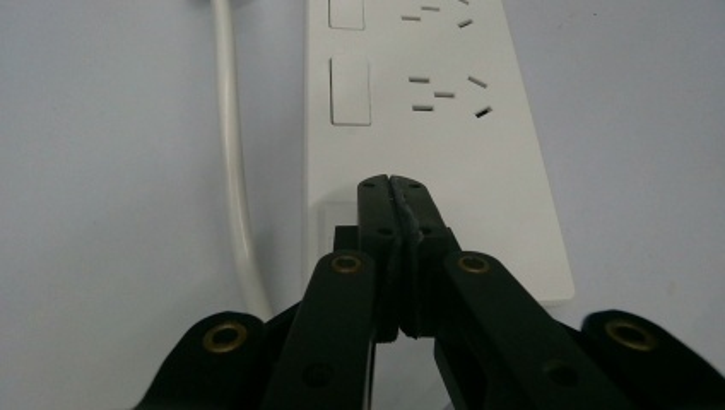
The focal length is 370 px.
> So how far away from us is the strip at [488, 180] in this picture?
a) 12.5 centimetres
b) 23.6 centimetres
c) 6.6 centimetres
a) 12.5 centimetres
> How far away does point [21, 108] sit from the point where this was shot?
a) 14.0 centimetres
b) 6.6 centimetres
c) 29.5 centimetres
a) 14.0 centimetres
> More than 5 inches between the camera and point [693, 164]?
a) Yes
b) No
a) Yes
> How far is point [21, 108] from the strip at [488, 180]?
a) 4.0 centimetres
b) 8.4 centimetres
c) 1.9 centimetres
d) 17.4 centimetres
d) 17.4 centimetres
